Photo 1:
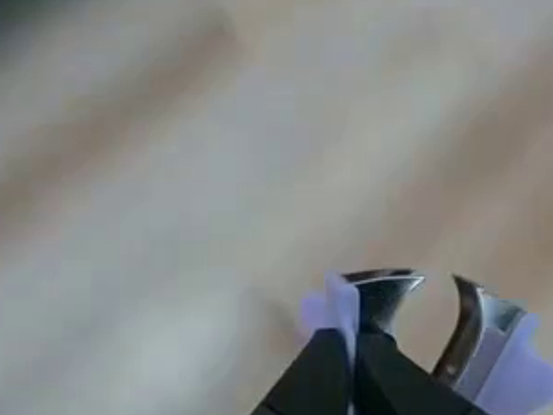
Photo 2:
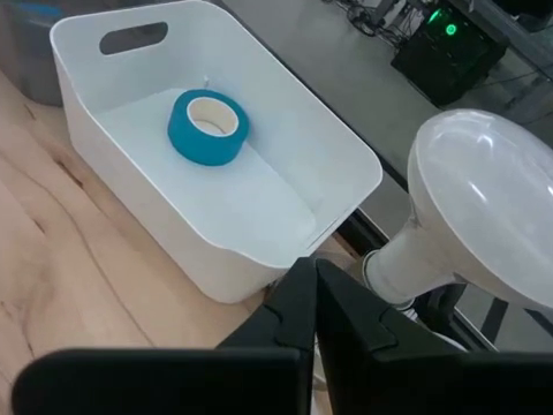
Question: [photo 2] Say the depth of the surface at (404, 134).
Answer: 212.6 cm.

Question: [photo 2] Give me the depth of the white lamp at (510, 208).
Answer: 13.6 cm.

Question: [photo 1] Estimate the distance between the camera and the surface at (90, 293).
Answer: 22.8 cm.

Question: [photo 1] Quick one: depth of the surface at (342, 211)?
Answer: 24.2 cm.

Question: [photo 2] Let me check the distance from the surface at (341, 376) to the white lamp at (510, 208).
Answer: 10.0 cm.

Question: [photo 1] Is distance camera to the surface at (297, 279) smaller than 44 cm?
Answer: Yes.

